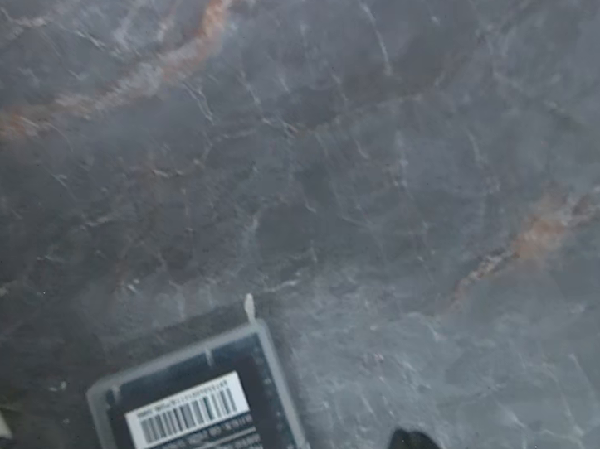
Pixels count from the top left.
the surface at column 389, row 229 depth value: 173 mm
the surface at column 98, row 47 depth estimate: 169 mm
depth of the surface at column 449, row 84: 173 mm
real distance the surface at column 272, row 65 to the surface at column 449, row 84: 53 mm
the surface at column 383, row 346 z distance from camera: 174 mm
